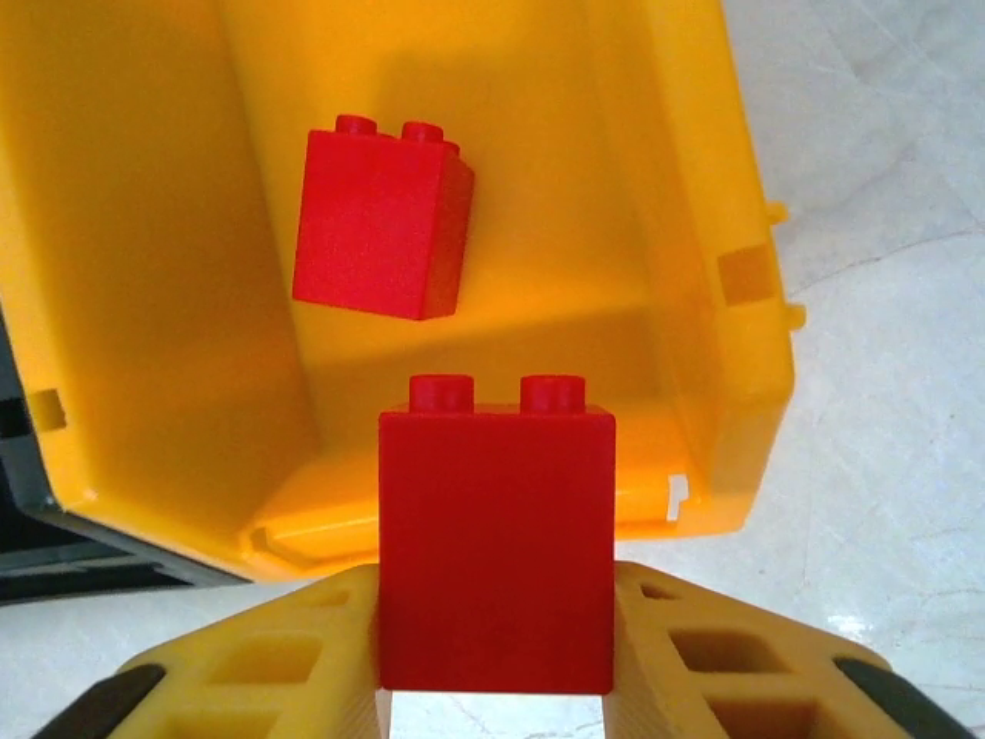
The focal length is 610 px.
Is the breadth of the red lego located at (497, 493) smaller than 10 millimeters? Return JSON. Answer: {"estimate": false}
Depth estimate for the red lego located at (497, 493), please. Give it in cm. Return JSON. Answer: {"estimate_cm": 7.9}
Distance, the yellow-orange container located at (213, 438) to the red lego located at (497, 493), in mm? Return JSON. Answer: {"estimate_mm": 83}
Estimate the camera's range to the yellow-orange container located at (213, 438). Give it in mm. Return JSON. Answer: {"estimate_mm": 134}
